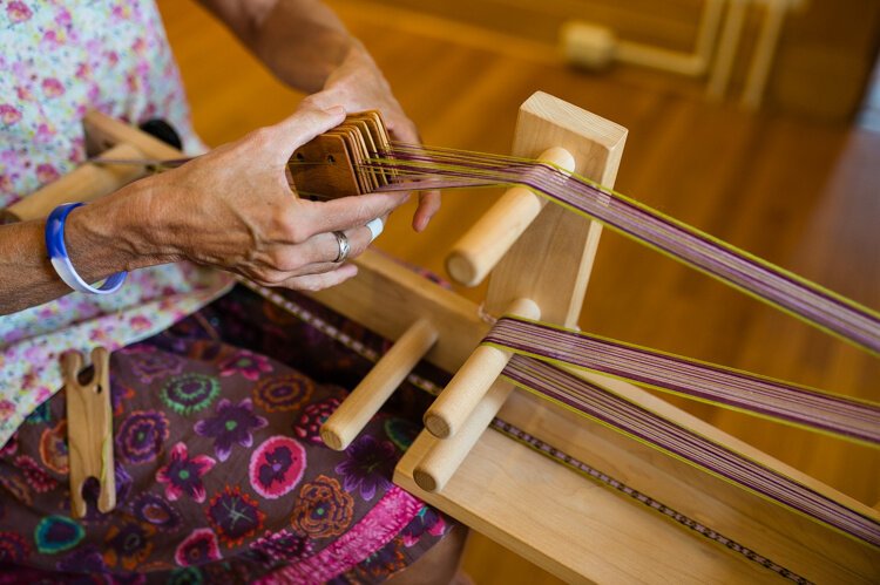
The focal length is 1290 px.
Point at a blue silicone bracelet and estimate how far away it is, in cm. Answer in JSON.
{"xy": [65, 259], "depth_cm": 95.0}
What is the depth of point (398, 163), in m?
0.93
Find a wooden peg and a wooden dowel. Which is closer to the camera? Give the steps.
Wooden peg: at (89, 429), depth: about 103.6 cm
Wooden dowel: at (472, 381), depth: about 90.1 cm
Comparison: 90.1 < 103.6
Closer to the camera: wooden dowel
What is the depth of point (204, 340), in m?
1.14
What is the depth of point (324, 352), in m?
1.15
